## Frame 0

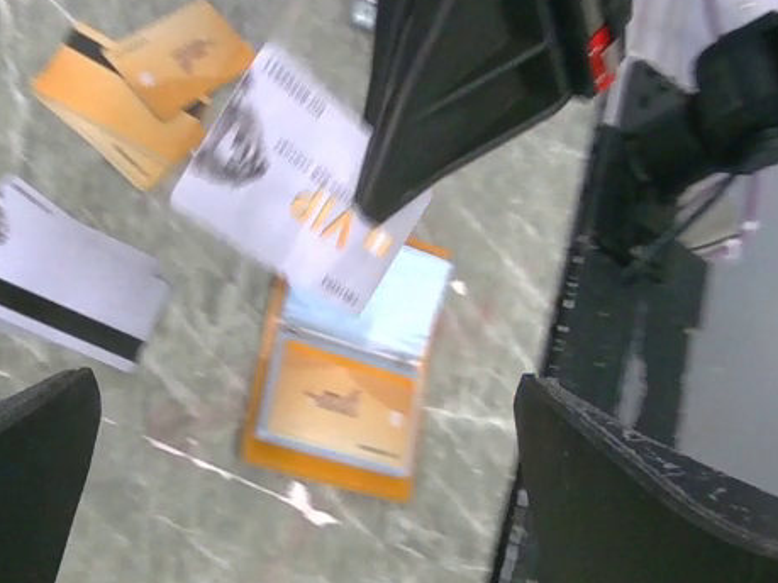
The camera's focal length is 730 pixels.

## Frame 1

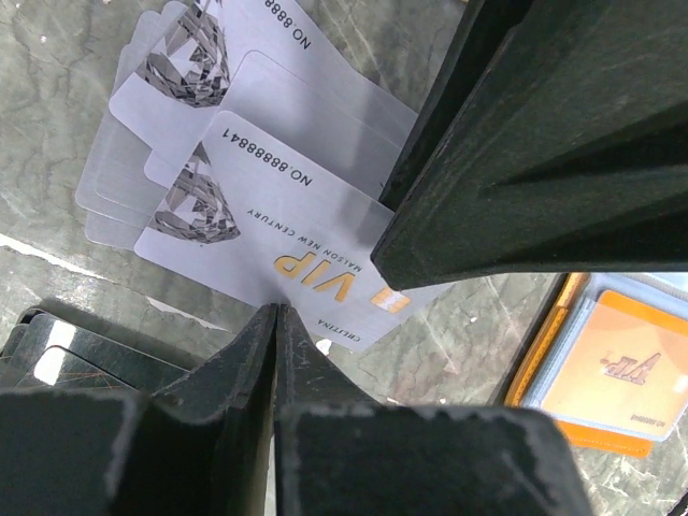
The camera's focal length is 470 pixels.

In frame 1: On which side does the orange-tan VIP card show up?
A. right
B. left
A
